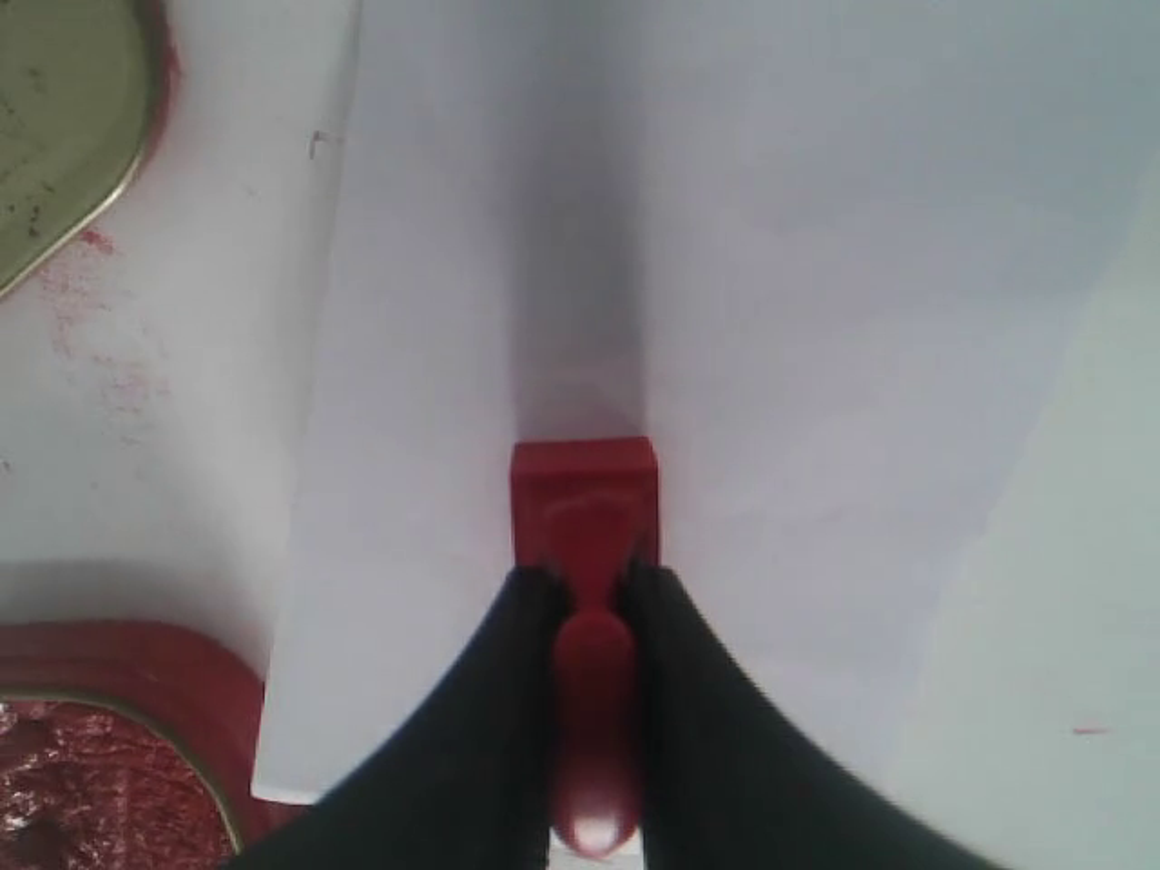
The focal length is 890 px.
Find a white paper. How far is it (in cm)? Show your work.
Location: (791, 240)
Endpoints: (316, 399), (1043, 399)
Apparent size = 1043 − 316 = 727 px
True size ≈ 11.6 cm
Distance = focal length × true size ÷ apparent size = 890 × 11.6 ÷ 727 = 14.2 cm
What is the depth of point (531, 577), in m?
0.111
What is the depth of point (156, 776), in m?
0.189
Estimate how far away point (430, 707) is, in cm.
8.3
